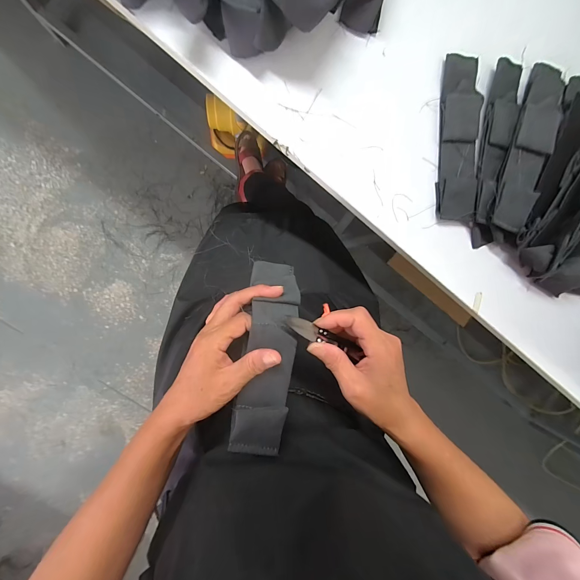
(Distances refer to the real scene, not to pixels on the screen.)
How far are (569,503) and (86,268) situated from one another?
238.1cm

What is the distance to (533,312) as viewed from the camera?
0.398 m

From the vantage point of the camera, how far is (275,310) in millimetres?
261

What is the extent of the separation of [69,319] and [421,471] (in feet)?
4.027

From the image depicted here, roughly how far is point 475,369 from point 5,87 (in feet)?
6.900

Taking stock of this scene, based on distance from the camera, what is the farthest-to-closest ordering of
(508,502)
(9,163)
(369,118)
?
(9,163) > (369,118) > (508,502)

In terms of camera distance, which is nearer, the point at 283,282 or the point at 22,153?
the point at 283,282

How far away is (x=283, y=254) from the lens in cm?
48.7

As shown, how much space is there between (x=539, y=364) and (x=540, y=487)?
62.97 inches

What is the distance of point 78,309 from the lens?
1047 millimetres

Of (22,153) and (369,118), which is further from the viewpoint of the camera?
(22,153)

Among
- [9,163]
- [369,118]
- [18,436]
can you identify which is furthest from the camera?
[18,436]

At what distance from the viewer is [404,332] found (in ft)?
4.031

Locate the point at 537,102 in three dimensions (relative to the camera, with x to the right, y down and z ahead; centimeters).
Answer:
(31.2, -23.6, 35.3)

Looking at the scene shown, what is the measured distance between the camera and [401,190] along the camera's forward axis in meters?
0.360

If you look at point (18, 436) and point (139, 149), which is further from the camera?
point (18, 436)

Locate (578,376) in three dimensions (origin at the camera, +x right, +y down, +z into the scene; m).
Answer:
(0.431, 0.129, 0.417)

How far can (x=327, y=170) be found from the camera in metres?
0.347

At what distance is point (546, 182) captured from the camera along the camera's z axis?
0.353 meters

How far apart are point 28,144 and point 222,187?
0.684 m

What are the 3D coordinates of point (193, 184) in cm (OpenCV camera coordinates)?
(-36.6, -40.1, 105.7)

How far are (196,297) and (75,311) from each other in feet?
2.981

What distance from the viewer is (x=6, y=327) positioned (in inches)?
40.66
